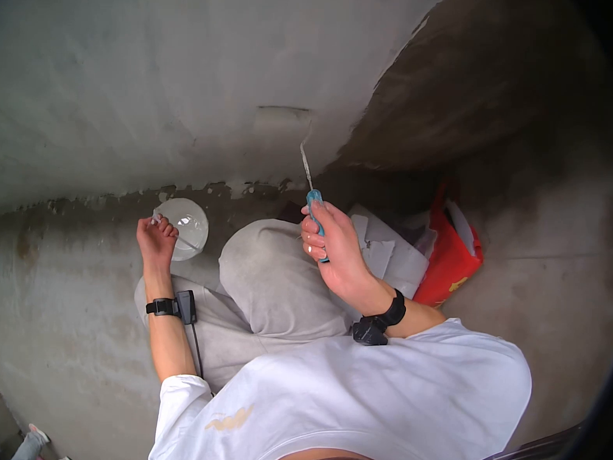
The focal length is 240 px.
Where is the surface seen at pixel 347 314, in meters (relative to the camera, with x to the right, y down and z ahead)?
(0.100, 0.199, 0.533)

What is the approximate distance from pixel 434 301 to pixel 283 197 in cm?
74.0

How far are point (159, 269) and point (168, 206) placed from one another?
250mm

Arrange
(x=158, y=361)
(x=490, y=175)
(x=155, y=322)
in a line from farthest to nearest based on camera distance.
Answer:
(x=490, y=175)
(x=155, y=322)
(x=158, y=361)

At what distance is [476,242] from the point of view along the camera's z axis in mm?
685

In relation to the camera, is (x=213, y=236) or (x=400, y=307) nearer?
(x=400, y=307)

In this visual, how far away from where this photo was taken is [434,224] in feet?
2.70

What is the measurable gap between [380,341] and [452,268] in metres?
0.56

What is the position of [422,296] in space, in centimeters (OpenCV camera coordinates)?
(47.3, 26.7, 85.6)

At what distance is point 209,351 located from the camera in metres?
0.44

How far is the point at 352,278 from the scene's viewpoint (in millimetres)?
317

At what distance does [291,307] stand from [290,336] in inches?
3.81

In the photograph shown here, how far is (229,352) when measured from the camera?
44.4 cm

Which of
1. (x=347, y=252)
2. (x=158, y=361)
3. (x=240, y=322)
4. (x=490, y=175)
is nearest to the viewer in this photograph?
(x=347, y=252)

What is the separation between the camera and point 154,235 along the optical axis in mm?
457

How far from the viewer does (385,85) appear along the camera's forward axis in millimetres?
365

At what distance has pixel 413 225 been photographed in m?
0.97

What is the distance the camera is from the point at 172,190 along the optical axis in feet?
2.67

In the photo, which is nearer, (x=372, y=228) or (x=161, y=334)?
(x=161, y=334)

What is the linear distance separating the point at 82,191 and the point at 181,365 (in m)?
0.89

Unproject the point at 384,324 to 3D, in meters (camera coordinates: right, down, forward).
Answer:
(0.124, 0.147, 0.340)

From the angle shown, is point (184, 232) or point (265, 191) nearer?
point (184, 232)

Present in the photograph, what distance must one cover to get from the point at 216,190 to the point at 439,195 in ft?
2.94
